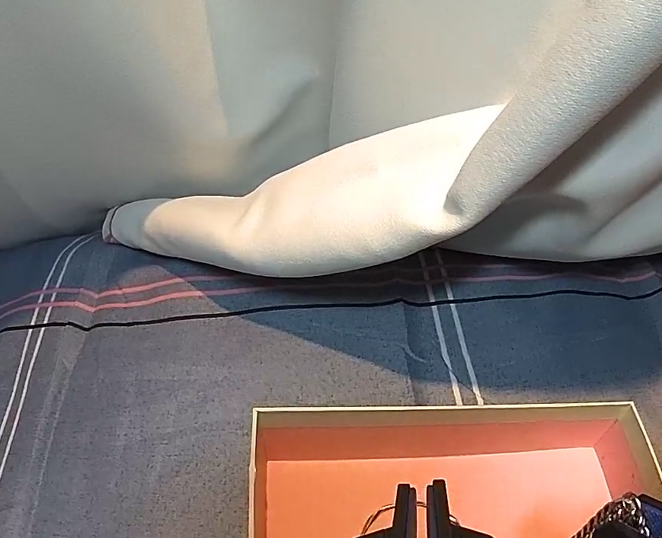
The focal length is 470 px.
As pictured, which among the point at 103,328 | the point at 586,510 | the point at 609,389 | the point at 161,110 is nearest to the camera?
the point at 586,510

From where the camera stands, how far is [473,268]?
1.136 feet

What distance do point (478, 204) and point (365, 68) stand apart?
12.3 centimetres

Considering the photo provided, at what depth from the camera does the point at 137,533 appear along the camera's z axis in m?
0.200

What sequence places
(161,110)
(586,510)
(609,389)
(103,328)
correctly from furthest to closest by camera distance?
(103,328) > (161,110) > (609,389) > (586,510)

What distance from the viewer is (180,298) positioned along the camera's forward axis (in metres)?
0.329

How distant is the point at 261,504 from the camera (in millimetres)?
194

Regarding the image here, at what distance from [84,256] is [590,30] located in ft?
1.276

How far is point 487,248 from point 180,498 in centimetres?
26.1

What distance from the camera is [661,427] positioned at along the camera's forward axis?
23.6 centimetres

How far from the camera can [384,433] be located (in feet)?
0.708

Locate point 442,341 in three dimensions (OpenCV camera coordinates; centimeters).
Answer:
(7.4, 4.7, 29.9)

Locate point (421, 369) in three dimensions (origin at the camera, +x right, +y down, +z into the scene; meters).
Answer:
(0.056, 0.062, 0.281)

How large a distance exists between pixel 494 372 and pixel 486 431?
6.8 cm

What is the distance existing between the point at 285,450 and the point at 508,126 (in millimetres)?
182

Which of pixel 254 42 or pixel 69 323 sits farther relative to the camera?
pixel 69 323

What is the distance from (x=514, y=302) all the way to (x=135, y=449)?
27.2cm

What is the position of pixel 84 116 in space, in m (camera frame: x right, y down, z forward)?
(-0.167, -0.109, 0.271)

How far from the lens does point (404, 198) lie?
0.208 m

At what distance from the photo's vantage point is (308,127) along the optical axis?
1.131 ft

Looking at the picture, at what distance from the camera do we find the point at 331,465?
0.753 ft

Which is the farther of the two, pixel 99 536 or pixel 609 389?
pixel 609 389
